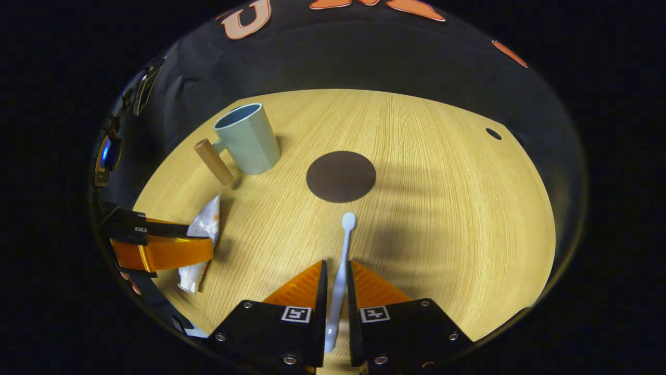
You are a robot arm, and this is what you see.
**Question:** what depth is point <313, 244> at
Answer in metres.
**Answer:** Its depth is about 0.157 metres.

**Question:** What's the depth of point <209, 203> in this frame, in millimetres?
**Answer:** Looks like 168 millimetres.

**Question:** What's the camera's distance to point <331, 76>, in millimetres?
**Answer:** Maybe 410 millimetres.

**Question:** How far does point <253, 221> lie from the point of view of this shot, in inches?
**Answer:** Maybe 7.0 inches.

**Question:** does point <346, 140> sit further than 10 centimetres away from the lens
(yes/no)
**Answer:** yes

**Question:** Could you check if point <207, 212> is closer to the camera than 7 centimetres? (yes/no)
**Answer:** no

